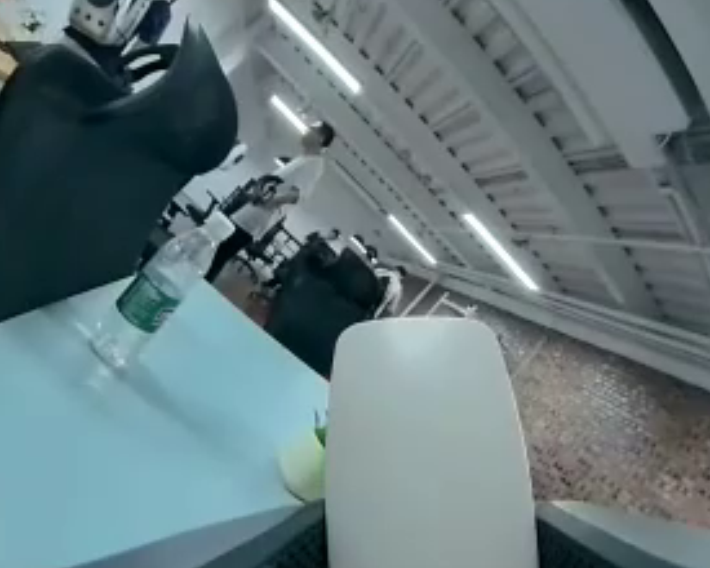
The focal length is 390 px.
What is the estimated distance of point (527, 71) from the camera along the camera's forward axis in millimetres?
2471

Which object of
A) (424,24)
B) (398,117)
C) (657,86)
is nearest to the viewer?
(657,86)

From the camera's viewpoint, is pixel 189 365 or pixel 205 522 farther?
pixel 189 365

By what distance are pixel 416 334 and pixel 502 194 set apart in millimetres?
4535

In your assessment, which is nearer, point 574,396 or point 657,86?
point 657,86

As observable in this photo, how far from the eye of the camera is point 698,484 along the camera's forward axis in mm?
1990

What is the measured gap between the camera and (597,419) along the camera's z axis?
3.094 metres

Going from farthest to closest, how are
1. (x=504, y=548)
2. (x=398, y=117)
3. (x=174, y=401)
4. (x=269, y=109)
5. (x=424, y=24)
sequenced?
1. (x=269, y=109)
2. (x=398, y=117)
3. (x=424, y=24)
4. (x=174, y=401)
5. (x=504, y=548)

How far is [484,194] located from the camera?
448.8 cm

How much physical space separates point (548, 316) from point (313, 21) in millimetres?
4163

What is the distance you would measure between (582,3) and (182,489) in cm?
217.2

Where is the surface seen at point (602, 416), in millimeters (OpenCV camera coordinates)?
(2313, 1268, 3070)

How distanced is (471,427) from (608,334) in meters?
4.170

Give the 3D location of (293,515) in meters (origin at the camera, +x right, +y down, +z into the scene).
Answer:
(-0.019, 0.063, 0.098)

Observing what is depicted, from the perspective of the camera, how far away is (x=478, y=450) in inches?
3.80

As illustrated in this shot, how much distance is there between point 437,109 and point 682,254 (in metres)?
2.742

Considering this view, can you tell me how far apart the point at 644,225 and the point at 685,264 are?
18.64 inches

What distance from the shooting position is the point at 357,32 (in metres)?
3.600

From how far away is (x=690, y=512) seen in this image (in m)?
1.896

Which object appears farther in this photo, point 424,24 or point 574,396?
point 574,396

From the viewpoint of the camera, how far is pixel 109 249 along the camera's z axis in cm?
54.9

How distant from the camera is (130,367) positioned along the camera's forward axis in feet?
1.565

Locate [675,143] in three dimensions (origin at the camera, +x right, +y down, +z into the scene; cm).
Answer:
(179.3, -86.2, 171.3)
